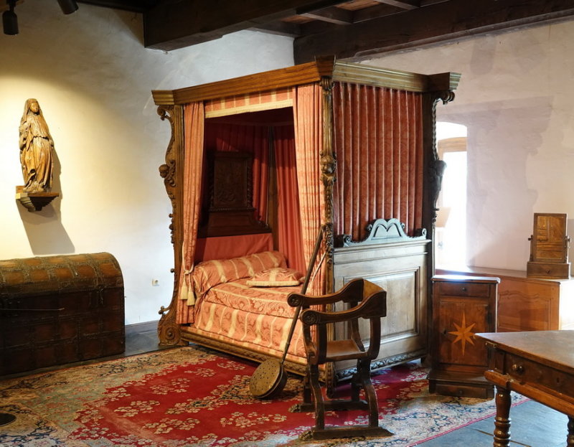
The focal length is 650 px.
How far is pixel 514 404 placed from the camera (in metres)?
4.28

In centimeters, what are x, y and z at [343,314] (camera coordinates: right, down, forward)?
(33, 54, 384)

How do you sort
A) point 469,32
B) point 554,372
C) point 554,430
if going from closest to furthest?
point 554,372 < point 554,430 < point 469,32

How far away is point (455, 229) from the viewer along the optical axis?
887cm

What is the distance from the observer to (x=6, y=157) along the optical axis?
5871 millimetres

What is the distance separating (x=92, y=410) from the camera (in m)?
4.24

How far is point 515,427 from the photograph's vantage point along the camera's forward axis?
3838 millimetres

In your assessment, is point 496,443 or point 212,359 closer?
point 496,443

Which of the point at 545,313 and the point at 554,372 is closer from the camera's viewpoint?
the point at 554,372

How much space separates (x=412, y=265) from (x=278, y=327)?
114 cm

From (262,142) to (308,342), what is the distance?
2.87 meters

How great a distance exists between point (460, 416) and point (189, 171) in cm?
302

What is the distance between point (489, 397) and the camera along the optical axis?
4363 mm

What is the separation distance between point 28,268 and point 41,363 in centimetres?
77

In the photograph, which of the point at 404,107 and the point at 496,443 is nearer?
the point at 496,443

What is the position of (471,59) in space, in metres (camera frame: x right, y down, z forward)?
(1.87, -1.66, 6.54)

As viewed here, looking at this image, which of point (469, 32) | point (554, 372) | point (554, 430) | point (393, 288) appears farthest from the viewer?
point (469, 32)

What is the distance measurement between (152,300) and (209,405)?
109 inches

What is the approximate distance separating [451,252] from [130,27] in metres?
4.87

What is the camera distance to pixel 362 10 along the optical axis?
7.14 metres

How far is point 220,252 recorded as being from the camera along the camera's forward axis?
6191 mm

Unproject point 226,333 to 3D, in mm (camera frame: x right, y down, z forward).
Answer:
(-507, 924, 5410)

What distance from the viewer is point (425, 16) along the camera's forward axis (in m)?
6.57
